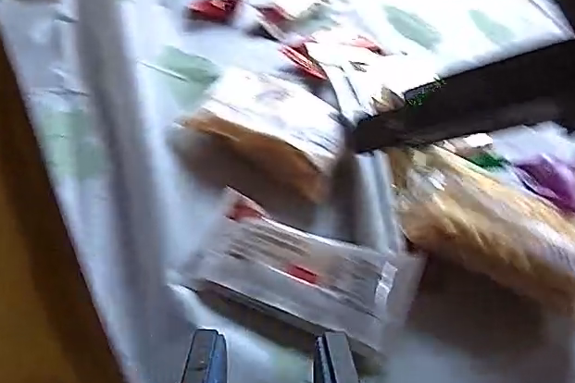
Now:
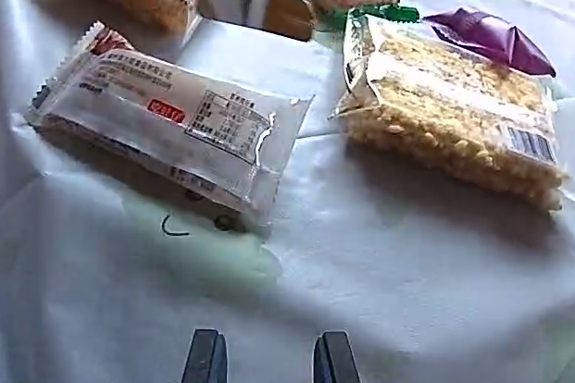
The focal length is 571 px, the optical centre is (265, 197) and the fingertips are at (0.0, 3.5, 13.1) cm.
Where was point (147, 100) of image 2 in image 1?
[287, 266]
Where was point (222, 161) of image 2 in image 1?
[353, 316]
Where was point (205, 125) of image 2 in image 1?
[337, 286]
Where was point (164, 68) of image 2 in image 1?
[302, 239]
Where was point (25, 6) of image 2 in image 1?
[169, 161]
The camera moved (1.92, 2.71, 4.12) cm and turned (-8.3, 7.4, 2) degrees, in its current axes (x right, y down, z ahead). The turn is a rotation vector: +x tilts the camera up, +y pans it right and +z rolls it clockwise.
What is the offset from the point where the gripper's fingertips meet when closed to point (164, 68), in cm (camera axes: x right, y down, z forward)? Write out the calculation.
Match in image 1: (302, 239)
Lens distortion: small
Without the rotation = (302, 239) rotated by (8.3, -7.4, -2) degrees = (228, 156)
Disparity in y = 156 − 68 = 88 px
Pixels from centre = 156 − 197 = -41 px
Depth = (focal length × move down − pixels from centre × move ahead) ÷ disparity = (571 × 2.71 − (-41) × 4.12) ÷ 88 = (1547.41 − (-168.92)) ÷ 88 = 1716.33 ÷ 88 = 19.5 cm
Right of the camera ≈ -3.6 cm
Down from the camera ≈ -4.5 cm
From the fingertips = (right, down, depth) − fingertips = (-3.6, -4.5, 19.5) − (0.0, 3.5, 13.1) = (-3.6, -8.0, 6.4) cm
Between the fingers? no
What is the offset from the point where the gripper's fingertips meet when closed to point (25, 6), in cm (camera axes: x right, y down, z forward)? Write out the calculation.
Match in image 1: (169, 161)
Lens distortion: too large to triangulate
Estimated depth ≈ 21.3 cm
Right of the camera ≈ -10.0 cm
Down from the camera ≈ -8.0 cm
From the fingertips = (right, down, depth) − fingertips = (-10.0, -8.0, 21.3) − (0.0, 3.5, 13.1) = (-10.0, -11.5, 8.2) cm
Between the fingers? no
